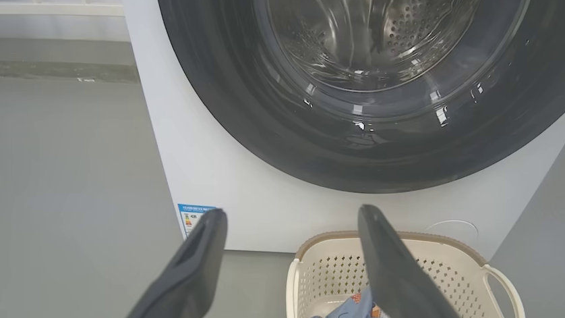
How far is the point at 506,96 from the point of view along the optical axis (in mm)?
364

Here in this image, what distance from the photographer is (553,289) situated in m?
0.556

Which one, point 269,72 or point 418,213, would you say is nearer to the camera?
point 269,72

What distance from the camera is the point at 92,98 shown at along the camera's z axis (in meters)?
1.113

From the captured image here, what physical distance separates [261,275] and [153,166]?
1.329ft

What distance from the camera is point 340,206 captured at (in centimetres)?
52.2

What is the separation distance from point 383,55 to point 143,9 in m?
0.297

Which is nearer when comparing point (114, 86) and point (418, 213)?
point (418, 213)

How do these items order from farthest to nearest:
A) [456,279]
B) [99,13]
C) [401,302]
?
1. [99,13]
2. [456,279]
3. [401,302]

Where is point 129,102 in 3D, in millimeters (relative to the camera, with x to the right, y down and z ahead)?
(-494, -183, 1097)

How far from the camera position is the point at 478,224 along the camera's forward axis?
20.78 inches

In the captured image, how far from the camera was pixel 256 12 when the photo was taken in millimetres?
370

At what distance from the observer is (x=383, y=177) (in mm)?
432

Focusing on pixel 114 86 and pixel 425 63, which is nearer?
pixel 425 63

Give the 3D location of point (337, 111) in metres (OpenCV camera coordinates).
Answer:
(0.072, -0.062, 0.432)

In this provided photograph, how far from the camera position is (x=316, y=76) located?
1.433 ft

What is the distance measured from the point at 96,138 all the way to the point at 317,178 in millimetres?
728

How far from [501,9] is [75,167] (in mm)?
896

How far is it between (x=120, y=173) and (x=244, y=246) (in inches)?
15.52

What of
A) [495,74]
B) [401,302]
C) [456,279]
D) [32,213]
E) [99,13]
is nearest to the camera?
[401,302]

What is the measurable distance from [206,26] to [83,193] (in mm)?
567

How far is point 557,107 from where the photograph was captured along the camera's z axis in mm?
350

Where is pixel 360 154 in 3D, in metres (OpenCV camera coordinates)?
(0.101, -0.005, 0.426)
